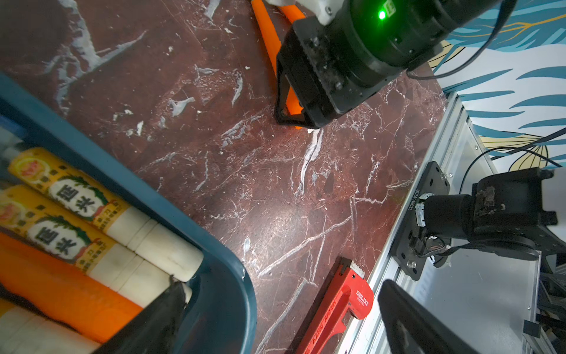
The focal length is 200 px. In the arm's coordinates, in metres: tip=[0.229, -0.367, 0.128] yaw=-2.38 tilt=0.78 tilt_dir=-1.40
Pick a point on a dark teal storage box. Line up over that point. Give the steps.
Dark teal storage box: pixel (221, 317)
Where the gripper would land: (226, 248)
Offset right in the picture: about -0.013 m
Offset up in the picture: about -0.038 m
Picture right, in the arm's axes = (cos(yaw), sin(yaw)) = (cos(-2.38), sin(-2.38)) = (-0.724, -0.690)
Picture up, in the arm's axes = (-sin(yaw), cos(yaw)) = (0.690, -0.724)
Move = offset right * picture right + offset up * picture up = -0.013 * (-0.724, -0.690) + (-0.038) * (0.690, -0.724) = (-0.017, 0.036) m
Goal = tip + move = (0.229, -0.367) + (-0.017, 0.036) = (0.212, -0.331) m
Distance to move = sqrt((-0.017)^2 + 0.036^2) = 0.040 m
Lined up before the move (within 0.02 m)? 0.040 >= 0.02, so no
